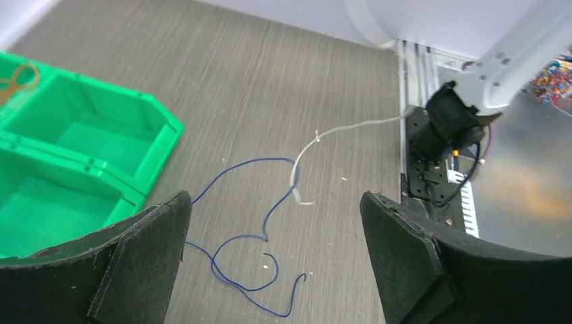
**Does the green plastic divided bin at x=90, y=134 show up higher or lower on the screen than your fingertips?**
Higher.

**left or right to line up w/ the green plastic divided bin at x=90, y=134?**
Left.

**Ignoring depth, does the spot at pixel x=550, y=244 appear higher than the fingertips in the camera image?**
No.

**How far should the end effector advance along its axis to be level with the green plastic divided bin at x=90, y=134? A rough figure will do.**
~24 centimeters.

